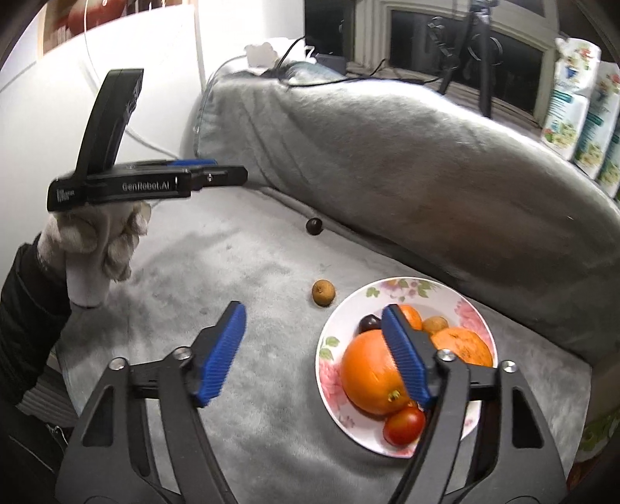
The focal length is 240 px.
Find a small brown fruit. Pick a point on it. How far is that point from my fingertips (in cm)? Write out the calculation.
Where the fingertips would meet: at (313, 310), depth ~ 12.9 cm
Small brown fruit: at (324, 291), depth ~ 24.5 cm
Ahead = object depth - fingertip depth = 24.5 - 12.9 = 11.6 cm
Right of the fingertips ~ 1.2 cm
Down from the fingertips ~ 1.2 cm
Straight-line distance = sqrt(ahead**2 + right**2 + down**2) = sqrt(11.6**2 + 1.2**2 + 1.2**2) = 11.7 cm
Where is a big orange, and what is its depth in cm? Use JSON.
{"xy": [371, 380], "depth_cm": 13.4}
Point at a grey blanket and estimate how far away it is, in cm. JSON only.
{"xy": [216, 247], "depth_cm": 32.1}
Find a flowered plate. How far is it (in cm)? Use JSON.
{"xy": [431, 298], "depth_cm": 22.8}
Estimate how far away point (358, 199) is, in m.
0.279
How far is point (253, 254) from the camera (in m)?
0.309
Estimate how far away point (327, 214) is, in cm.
34.8
